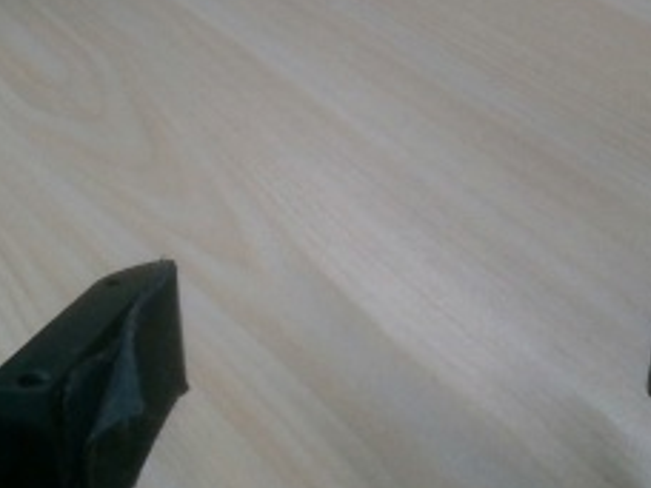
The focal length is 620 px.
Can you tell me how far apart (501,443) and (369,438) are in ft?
0.088

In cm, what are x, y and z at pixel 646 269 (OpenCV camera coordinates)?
(7.2, 0.6, 13.5)

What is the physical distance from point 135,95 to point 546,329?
143 millimetres

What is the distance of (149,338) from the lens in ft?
0.286

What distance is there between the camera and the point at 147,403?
8.6 centimetres

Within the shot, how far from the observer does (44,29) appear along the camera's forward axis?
22.8 centimetres

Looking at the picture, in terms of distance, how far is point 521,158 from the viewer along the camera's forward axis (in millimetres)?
157

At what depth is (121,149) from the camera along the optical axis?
0.188 m

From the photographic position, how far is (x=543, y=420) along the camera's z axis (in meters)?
0.123

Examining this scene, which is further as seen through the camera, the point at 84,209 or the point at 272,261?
the point at 84,209

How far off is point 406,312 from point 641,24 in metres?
0.110

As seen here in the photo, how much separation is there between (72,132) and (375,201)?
0.101 m

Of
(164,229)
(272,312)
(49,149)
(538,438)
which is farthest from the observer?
(49,149)

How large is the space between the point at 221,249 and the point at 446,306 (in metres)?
0.060

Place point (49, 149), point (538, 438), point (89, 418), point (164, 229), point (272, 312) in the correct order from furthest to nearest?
point (49, 149)
point (164, 229)
point (272, 312)
point (538, 438)
point (89, 418)

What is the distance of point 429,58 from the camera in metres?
0.182

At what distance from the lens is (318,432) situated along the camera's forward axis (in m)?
0.132

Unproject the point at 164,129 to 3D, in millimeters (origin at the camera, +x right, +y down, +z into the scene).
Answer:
(-48, -34, 189)

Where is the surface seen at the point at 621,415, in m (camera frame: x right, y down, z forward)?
(0.059, 0.034, 0.121)

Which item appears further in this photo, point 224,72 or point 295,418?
point 224,72

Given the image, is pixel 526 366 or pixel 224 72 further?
pixel 224 72

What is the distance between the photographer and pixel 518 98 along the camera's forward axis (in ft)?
0.551

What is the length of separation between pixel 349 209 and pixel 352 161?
0.052 ft
